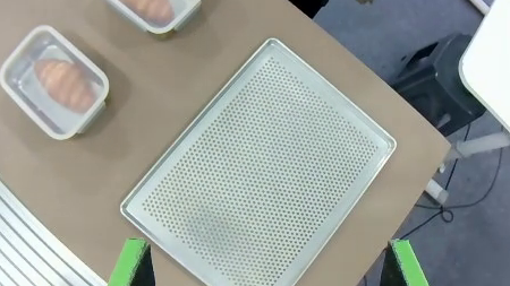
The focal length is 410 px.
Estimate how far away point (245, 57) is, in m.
0.722
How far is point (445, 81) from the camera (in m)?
1.305
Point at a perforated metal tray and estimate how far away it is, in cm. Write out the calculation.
Position in the image: (260, 175)
Opposite edges: (186, 270), (339, 91)
Apparent size = √((339 - 186)² + (270 - 91)²) = 235 px
True size ≈ 41.2 cm
Distance = focal length × true size / apparent size = 410 × 41.2 / 235 = 71.9 cm
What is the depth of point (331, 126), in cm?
72.4
